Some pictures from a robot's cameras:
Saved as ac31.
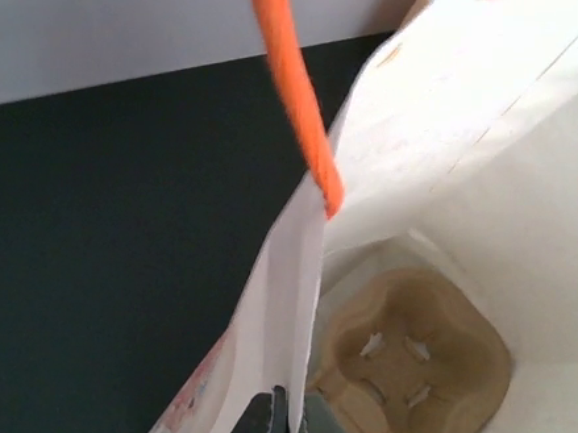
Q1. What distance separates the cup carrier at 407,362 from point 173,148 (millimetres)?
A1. ~232 mm.

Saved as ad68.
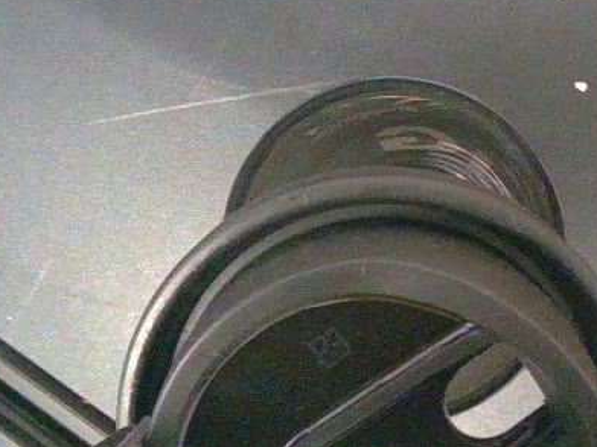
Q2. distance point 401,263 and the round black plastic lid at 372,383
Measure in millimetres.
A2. ~18 mm.

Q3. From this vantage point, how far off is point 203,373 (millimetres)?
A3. ~82 mm.

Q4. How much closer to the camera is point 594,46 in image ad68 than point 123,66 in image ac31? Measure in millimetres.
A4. 183 mm.

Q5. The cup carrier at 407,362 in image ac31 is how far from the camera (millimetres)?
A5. ~315 mm.

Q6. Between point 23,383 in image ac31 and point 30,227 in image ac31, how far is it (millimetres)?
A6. ~102 mm.

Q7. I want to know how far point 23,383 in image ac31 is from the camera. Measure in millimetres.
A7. ~300 mm.

